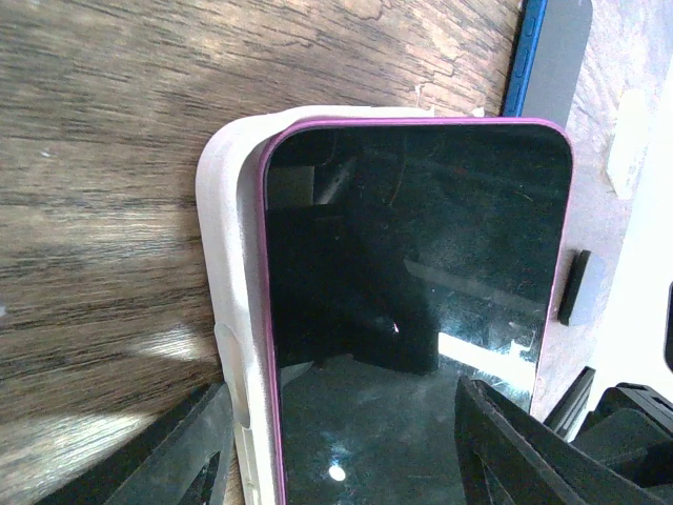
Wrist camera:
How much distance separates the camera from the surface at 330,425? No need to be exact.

Its depth is about 11 cm.

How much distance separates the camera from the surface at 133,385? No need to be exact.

Its depth is about 8 cm.

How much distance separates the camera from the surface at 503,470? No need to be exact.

Its depth is about 7 cm.

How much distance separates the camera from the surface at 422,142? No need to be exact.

Its depth is about 10 cm.

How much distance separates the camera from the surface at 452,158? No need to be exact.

Its depth is about 10 cm.

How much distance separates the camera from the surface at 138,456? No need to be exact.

Its depth is about 6 cm.

